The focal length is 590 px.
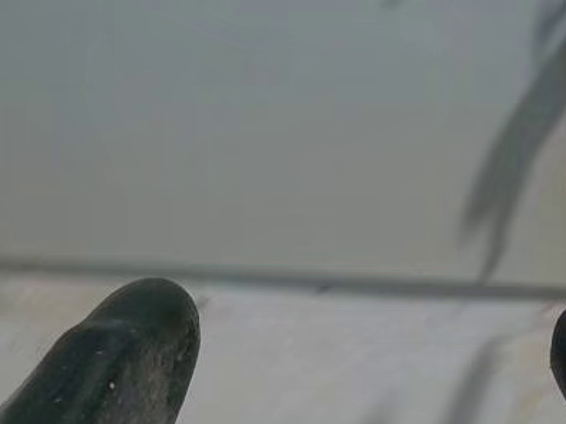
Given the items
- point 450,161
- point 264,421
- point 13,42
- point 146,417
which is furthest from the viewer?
point 264,421

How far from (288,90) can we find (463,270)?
0.366 feet

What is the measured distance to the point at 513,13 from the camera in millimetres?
215

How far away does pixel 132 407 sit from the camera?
0.235 ft

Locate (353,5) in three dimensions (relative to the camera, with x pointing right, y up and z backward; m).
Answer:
(0.025, 0.073, -0.210)

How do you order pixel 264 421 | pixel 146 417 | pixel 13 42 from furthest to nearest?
pixel 264 421, pixel 13 42, pixel 146 417

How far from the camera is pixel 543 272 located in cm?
26.0

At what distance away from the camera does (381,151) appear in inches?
9.03

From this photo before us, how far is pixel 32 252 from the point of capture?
0.758 feet

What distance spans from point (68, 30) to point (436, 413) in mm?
235

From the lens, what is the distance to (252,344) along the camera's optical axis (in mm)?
257

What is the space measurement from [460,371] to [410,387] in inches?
1.04

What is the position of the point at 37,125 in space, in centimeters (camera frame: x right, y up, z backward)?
(-8.5, 3.0, -21.4)

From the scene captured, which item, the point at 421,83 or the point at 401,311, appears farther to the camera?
the point at 401,311

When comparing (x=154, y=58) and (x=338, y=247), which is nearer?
(x=154, y=58)

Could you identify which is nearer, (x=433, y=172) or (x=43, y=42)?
(x=43, y=42)

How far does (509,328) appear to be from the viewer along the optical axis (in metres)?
0.271

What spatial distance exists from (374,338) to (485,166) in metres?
0.092

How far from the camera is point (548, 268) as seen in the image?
26.0cm

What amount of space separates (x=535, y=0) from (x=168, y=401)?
0.655 ft

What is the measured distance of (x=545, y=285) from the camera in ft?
0.863

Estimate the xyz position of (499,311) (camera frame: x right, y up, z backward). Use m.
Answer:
(0.103, -0.047, -0.266)

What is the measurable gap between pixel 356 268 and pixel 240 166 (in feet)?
0.219
